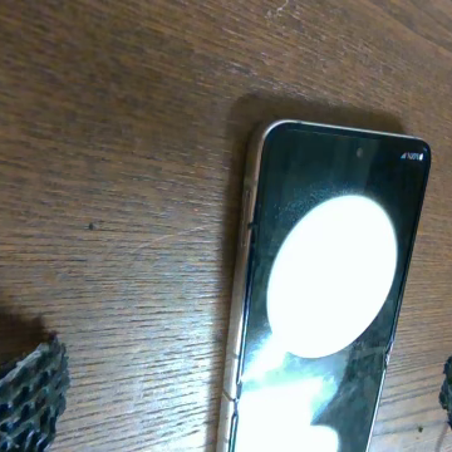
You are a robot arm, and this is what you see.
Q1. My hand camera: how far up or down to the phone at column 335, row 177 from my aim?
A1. 0.032m up

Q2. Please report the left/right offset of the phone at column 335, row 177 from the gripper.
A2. 0.023m right

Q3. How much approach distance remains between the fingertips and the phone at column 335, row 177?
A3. 0.046m

